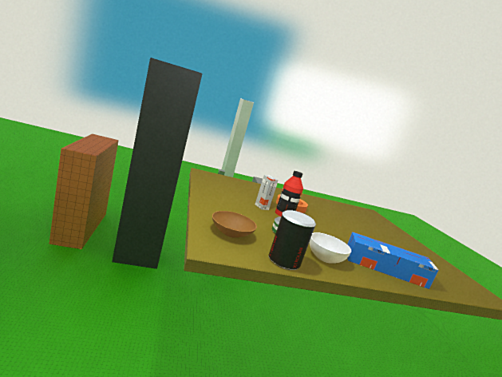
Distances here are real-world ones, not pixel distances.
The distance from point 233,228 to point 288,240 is 18.2 centimetres.
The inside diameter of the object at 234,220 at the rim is 10.6 centimetres.
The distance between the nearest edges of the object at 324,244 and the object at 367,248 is 2.1 centimetres.
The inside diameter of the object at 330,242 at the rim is 9.8 centimetres.
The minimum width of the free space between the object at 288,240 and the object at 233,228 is 5.4 centimetres.
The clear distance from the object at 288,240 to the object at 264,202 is 27.4 centimetres.
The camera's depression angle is 15 degrees.
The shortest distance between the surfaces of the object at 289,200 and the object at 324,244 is 17.9 centimetres.
